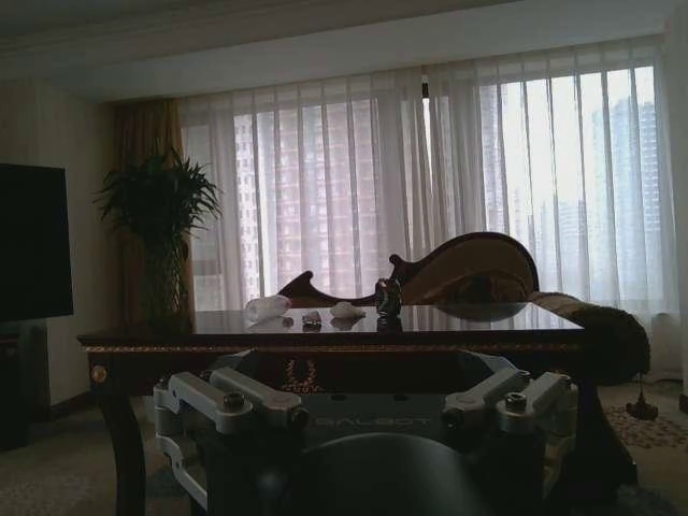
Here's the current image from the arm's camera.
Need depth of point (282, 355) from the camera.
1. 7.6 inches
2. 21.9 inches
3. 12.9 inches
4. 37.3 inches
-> 4
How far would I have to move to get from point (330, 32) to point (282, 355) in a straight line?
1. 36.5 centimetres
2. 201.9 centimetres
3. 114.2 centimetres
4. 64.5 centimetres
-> 2
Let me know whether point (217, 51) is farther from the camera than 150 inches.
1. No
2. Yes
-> 1
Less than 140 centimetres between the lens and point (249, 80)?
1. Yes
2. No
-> 2
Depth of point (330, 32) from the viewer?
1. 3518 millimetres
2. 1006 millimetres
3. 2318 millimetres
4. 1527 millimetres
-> 3
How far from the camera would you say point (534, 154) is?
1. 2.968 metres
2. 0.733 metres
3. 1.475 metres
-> 1
